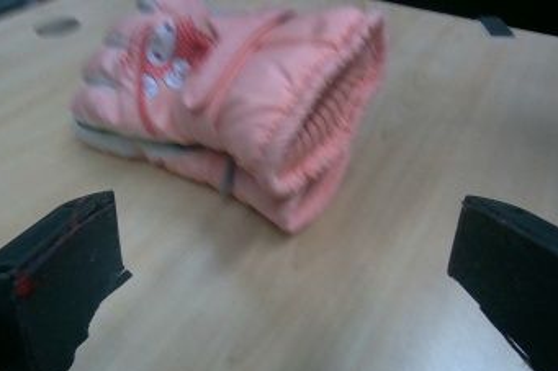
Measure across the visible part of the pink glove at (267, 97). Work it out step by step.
Real size ≈ 16.4 cm
Endpoints: (108, 35), (354, 131)
Size in pixels = √((354 − 108)² + (131 − 35)²) = 264 px
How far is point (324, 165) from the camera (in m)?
0.189
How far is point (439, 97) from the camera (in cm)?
29.3
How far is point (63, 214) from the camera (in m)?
0.075
